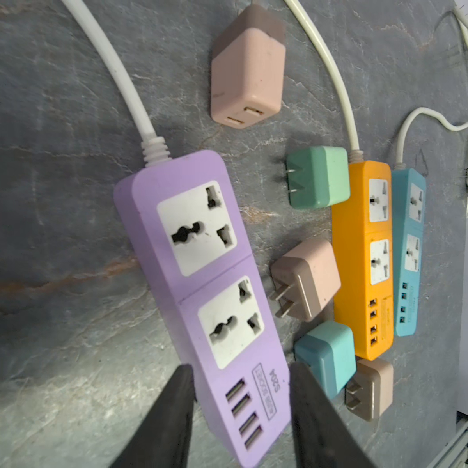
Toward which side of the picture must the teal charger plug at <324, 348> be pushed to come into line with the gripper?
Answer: left
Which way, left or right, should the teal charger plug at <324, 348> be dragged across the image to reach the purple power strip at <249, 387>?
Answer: left
